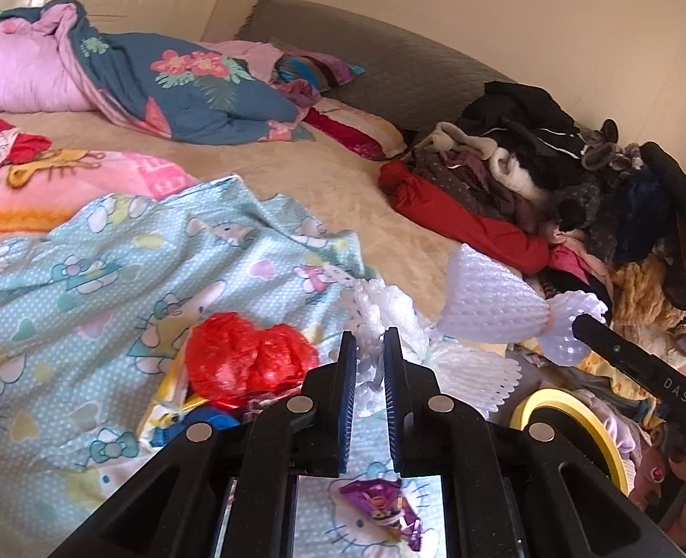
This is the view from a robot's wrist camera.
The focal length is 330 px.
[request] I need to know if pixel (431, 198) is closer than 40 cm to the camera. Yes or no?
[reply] No
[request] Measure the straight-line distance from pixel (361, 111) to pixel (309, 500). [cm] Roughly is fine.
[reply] 150 cm
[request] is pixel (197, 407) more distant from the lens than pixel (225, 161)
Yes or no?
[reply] No
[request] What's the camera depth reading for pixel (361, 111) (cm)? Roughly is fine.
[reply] 137 cm
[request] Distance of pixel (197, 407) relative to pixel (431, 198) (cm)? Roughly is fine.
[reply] 73 cm
